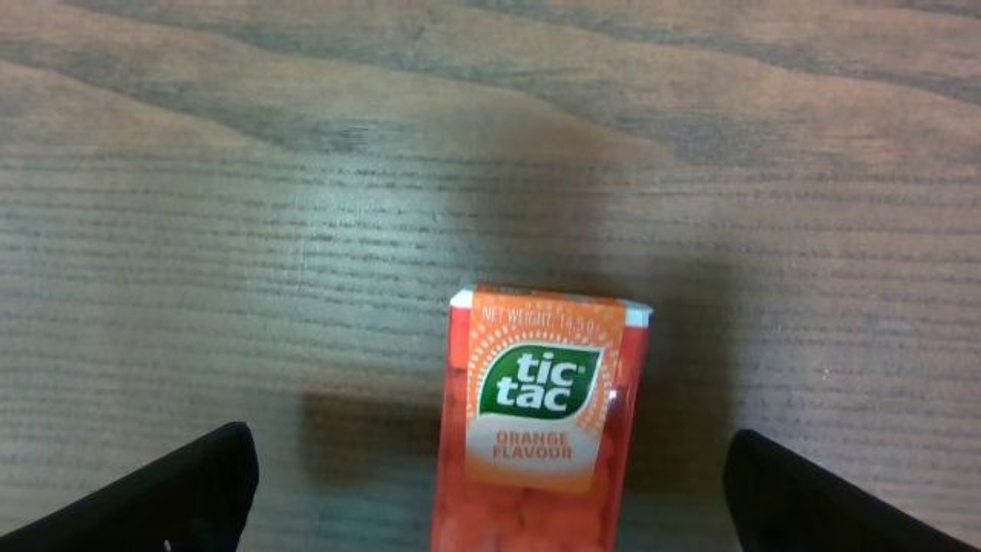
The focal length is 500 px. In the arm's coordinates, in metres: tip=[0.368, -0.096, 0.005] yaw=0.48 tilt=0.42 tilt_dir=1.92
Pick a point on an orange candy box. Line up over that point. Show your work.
Orange candy box: pixel (540, 422)
Going straight down, the gripper lands at: (481, 461)
Gap right in the picture ≈ 0.011 m
Gap up in the picture ≈ 0.008 m
Picture right, in the arm's axes = (cos(yaw), sin(yaw)) = (cos(0.48), sin(0.48)) = (0.887, 0.462)
Picture up, in the arm's axes = (-sin(yaw), cos(yaw)) = (-0.462, 0.887)
Move = gap right · picture right + gap up · picture up = 0.011 · (0.887, 0.462) + 0.008 · (-0.462, 0.887) = (0.006, 0.012) m
Target = tip + move = (0.368, -0.096) + (0.006, 0.012) = (0.374, -0.084) m
Distance to move = √(0.006² + 0.012²) = 0.013 m
Lined up already (within 0.02 m)? 0.013 < 0.02, so yes
